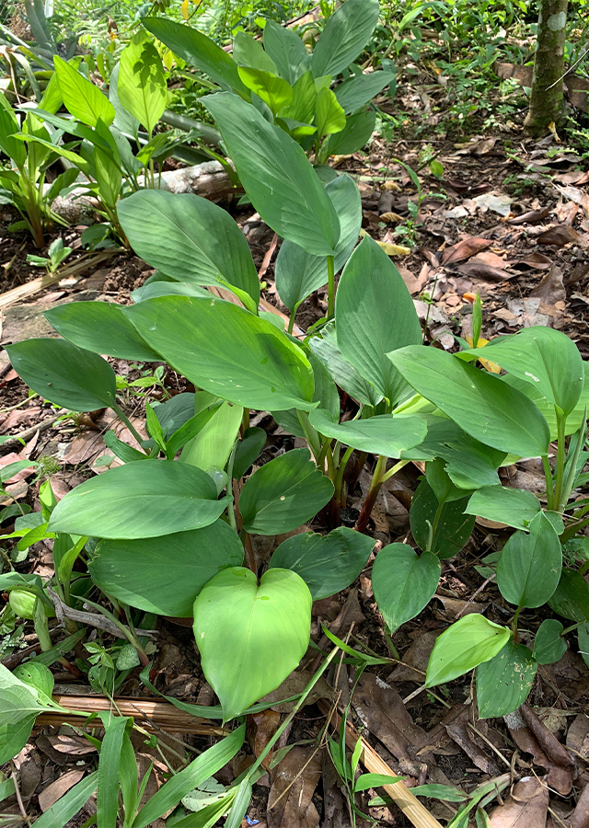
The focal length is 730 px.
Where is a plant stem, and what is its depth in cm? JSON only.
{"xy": [330, 286], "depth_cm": 94.6}
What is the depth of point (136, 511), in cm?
67.3
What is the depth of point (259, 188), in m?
0.77
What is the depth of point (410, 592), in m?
0.74
